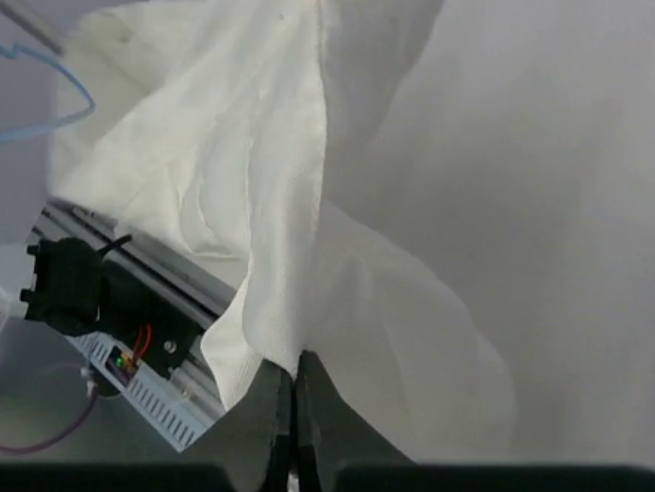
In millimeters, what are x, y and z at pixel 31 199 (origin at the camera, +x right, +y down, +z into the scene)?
(-441, -69, 850)

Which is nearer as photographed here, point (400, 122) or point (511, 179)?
point (511, 179)

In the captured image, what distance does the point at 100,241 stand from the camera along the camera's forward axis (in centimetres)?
77.5

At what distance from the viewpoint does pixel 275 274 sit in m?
0.139

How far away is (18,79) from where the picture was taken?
0.779 metres

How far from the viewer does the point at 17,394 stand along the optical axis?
75.5cm

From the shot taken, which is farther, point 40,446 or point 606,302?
point 40,446

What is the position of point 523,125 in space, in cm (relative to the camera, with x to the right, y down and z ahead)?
(16.5, -10.1, 50.4)

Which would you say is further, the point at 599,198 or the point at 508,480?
the point at 599,198

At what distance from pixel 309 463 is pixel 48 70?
2.851 feet

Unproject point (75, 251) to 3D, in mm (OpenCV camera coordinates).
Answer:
(-254, 6, 575)

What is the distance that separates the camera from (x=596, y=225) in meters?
0.446

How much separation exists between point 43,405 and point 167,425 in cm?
23.2

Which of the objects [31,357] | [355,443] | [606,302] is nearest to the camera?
[355,443]

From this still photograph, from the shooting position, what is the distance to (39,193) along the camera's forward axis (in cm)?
85.7

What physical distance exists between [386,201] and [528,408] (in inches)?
8.76

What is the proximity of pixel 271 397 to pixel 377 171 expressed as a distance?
47.5cm

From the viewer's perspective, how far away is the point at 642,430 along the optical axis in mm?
385

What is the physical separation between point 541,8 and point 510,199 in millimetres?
182

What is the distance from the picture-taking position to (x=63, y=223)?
833mm

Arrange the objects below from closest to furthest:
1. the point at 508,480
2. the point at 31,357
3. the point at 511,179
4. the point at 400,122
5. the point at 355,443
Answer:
the point at 508,480
the point at 355,443
the point at 511,179
the point at 400,122
the point at 31,357

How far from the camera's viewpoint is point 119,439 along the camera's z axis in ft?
2.061

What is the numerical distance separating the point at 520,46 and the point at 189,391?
18.05 inches
